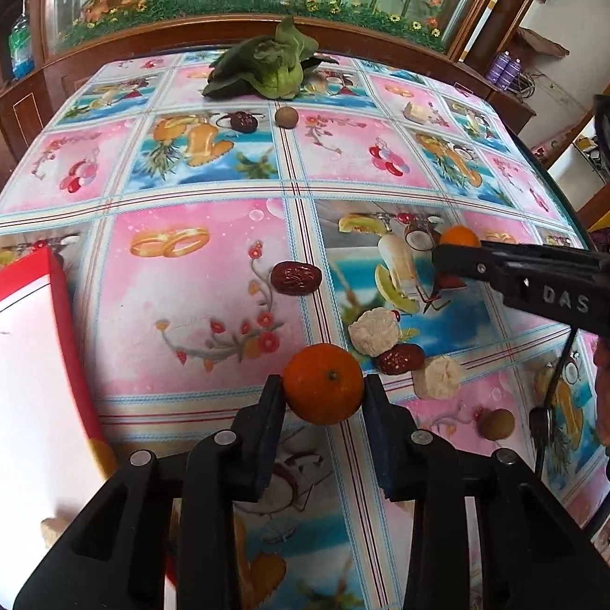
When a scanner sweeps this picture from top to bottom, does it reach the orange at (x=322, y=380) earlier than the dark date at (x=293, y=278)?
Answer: no
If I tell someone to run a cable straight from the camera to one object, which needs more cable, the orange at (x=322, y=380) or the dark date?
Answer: the dark date
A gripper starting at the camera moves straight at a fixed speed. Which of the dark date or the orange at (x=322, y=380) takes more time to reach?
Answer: the dark date
